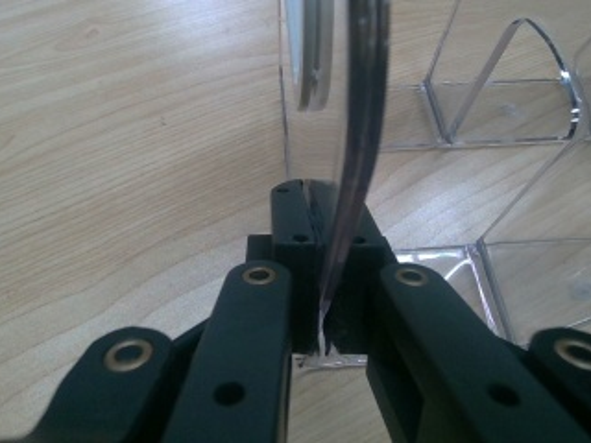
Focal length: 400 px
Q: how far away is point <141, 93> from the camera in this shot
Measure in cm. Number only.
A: 21.8
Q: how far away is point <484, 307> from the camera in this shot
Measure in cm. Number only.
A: 16.5
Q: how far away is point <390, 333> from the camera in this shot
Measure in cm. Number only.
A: 7.3
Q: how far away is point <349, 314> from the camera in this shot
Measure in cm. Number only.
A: 8.8
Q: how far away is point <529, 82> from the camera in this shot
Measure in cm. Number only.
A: 22.6
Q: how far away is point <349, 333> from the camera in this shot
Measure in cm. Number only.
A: 8.8
